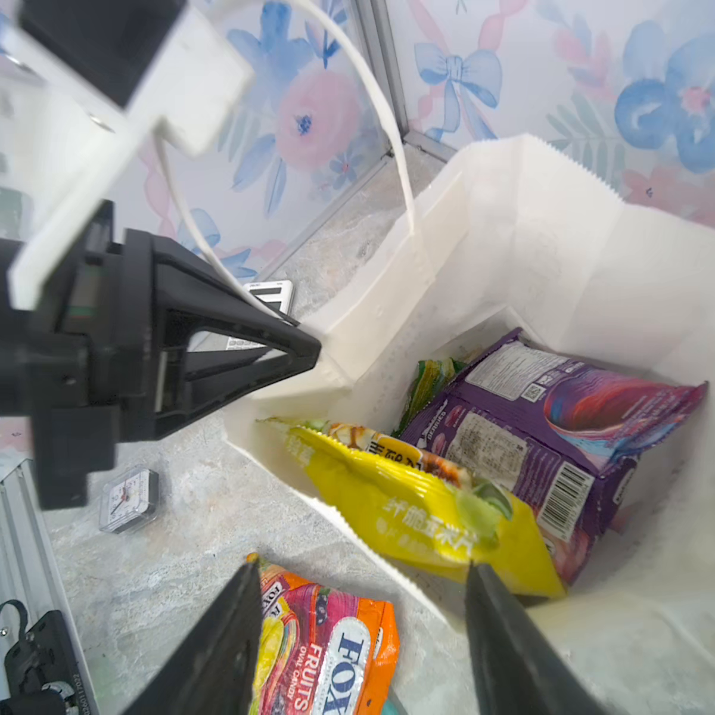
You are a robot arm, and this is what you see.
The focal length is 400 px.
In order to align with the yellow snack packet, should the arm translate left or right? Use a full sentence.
To center on the yellow snack packet, the arm must translate right.
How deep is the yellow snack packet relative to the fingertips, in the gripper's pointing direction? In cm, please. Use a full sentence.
For the fingertips to be even with the yellow snack packet, the arm must advance 4.7 cm.
